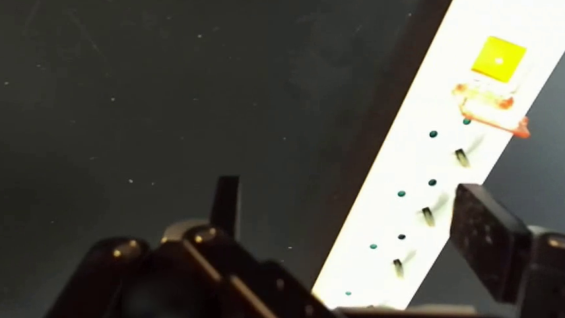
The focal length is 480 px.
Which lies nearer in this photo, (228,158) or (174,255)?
(174,255)

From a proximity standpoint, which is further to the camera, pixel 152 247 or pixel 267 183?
pixel 152 247

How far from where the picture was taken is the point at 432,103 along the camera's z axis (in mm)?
261

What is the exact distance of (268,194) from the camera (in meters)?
0.329

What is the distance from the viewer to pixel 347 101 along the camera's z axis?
296mm

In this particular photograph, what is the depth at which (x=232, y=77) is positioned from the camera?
11.55 inches

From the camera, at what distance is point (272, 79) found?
0.293m

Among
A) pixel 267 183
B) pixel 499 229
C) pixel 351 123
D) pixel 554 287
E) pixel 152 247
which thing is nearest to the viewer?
pixel 554 287

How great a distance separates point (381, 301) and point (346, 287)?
0.079 feet

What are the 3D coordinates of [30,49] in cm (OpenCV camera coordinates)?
(-15.7, -6.8, 29.3)

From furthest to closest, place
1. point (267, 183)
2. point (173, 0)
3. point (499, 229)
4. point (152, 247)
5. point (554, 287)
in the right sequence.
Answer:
point (152, 247) → point (267, 183) → point (173, 0) → point (499, 229) → point (554, 287)

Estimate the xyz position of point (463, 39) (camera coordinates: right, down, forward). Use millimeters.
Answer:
(91, -61, 249)

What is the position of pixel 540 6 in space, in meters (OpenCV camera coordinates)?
(0.123, -0.073, 0.236)

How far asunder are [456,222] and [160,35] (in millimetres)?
200

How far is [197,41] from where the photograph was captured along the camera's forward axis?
285mm

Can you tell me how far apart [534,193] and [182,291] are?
0.275 m

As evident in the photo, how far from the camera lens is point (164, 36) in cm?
28.4

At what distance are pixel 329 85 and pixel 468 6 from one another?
0.086m

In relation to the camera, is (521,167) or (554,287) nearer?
(554,287)

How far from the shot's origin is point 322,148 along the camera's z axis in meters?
0.311

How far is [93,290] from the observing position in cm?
9.6

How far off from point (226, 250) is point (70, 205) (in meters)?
0.269

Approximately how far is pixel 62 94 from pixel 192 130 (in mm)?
87
